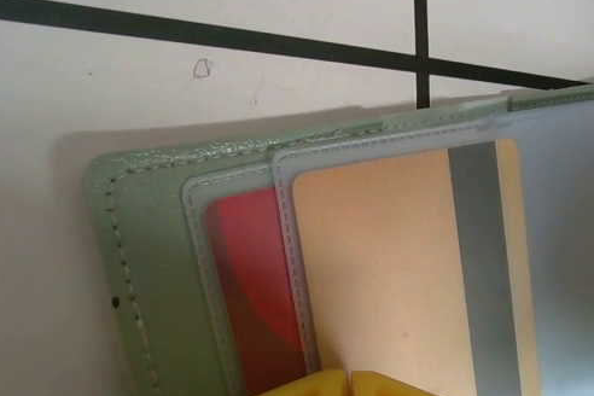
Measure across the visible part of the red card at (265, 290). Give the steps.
Physical size ≈ 1.1 cm
Edge pixels: (226, 297), (289, 286)
Size in the image = √((289 - 226)² + (297 - 286)²) = 64 px
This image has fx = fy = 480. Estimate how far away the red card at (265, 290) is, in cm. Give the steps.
Depth = focal length · physical size / size in the image = 480 · 1.1 / 64 = 8.2 cm
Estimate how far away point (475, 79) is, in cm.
12.0
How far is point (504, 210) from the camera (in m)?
0.11
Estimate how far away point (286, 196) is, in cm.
8.7
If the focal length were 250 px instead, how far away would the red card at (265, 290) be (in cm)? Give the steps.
Depth = focal length · physical size / size in the image = 250 · 1.1 / 64 = 4.3 cm
